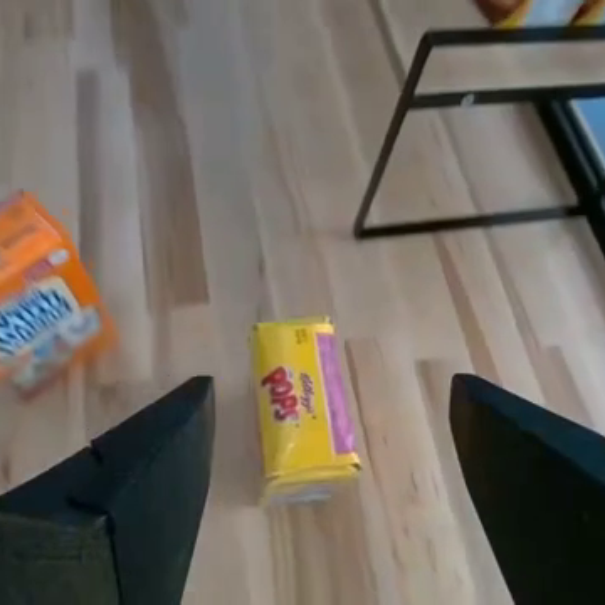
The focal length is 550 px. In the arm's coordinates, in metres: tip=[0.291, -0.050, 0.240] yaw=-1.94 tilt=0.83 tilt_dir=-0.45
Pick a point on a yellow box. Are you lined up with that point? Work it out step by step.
Yellow box: at (303, 412)
Where the gripper would land if lowered vertically: (282, 490)
Offset right in the image ≈ 0.008 m
Offset up in the image ≈ 0.031 m
Image right, in the arm's axes = (cos(yaw), sin(yaw)) = (cos(-1.94), sin(-1.94)) = (-0.361, -0.933)
Image up, in the arm's axes = (-sin(yaw), cos(yaw)) = (0.933, -0.361)
Move = offset right × image right + offset up × image up = 0.008 × (-0.361, -0.933) + 0.031 × (0.933, -0.361) = (0.026, -0.019) m
New position = tip + move = (0.291, -0.050) + (0.026, -0.019) = (0.317, -0.069) m
Length of the move = √(0.026² + (-0.019)²) = 0.032 m
Lined up (within 0.02 m)? 0.032 ≥ 0.02, so no
